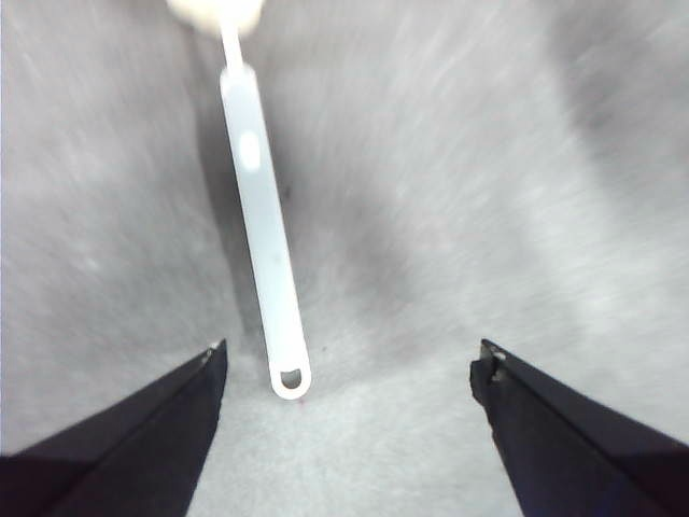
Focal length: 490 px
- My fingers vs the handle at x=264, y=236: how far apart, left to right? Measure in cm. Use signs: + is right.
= -4.5
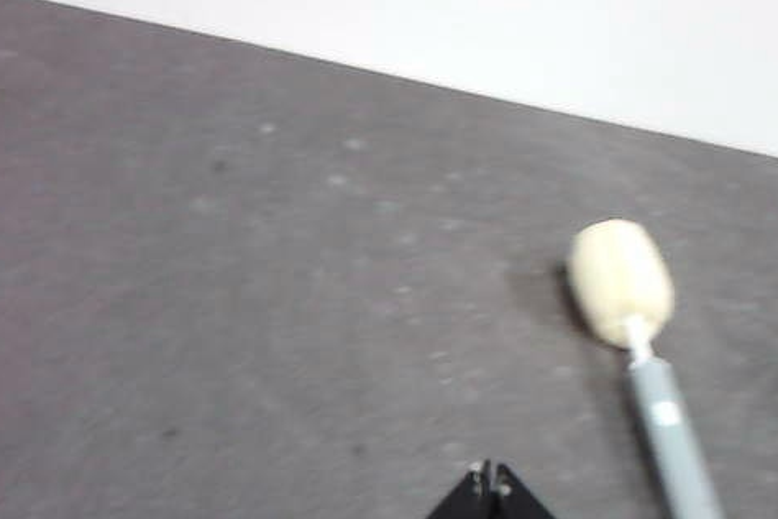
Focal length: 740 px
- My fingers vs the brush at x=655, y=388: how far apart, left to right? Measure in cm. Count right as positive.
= 8.4
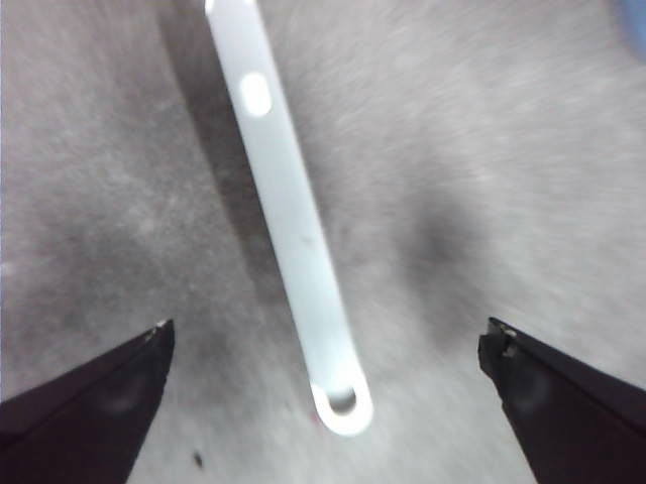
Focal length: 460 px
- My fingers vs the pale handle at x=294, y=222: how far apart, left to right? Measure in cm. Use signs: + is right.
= -1.4
